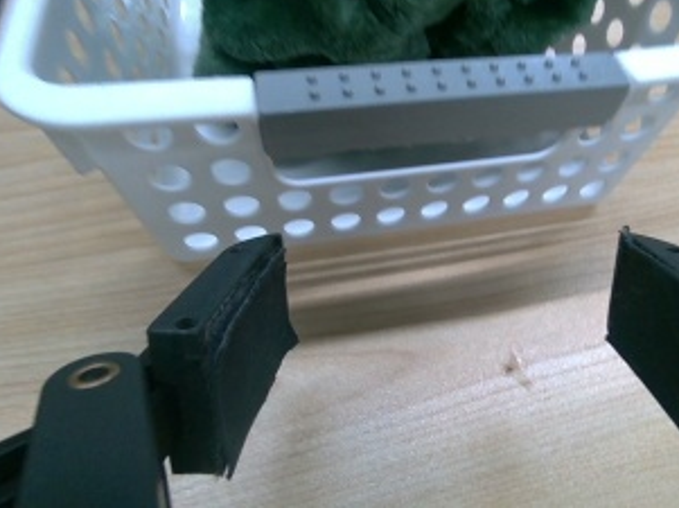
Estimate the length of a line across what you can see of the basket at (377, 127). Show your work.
True span ≈ 15.4 cm
Opposite edges: (12, 112), (675, 112)
Apparent span = 675 - 12 = 663 px
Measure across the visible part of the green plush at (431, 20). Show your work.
True span ≈ 11.8 cm
Opposite edges: (204, 20), (580, 20)
Apparent span = 580 - 204 = 376 px
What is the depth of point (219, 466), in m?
0.070
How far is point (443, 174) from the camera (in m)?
0.142
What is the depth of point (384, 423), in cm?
13.5
